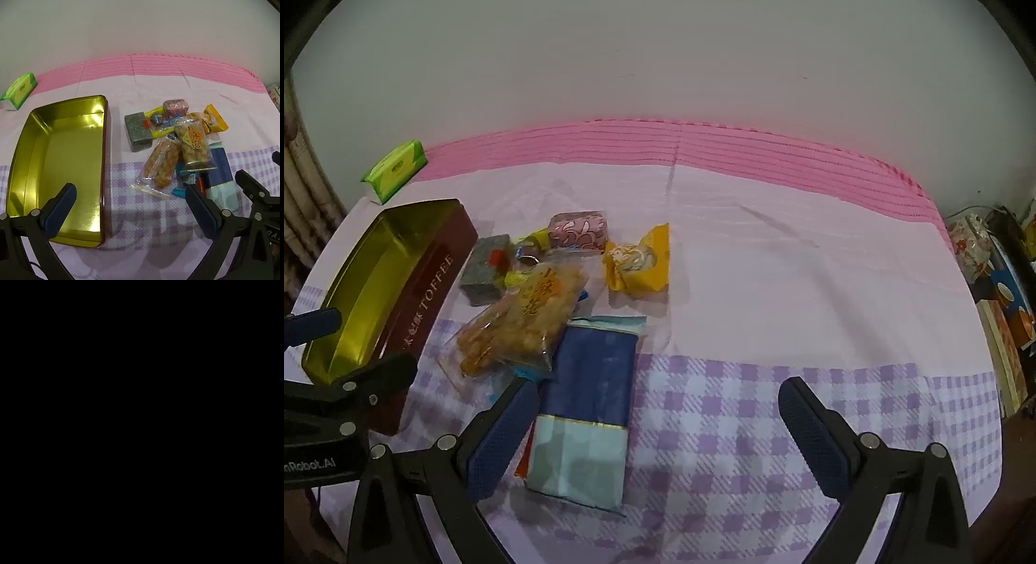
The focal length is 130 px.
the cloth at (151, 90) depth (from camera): 29.9 cm
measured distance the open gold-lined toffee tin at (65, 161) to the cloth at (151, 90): 24.0 cm
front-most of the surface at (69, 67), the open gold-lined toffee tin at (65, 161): the open gold-lined toffee tin at (65, 161)
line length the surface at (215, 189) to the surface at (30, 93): 56.8 cm
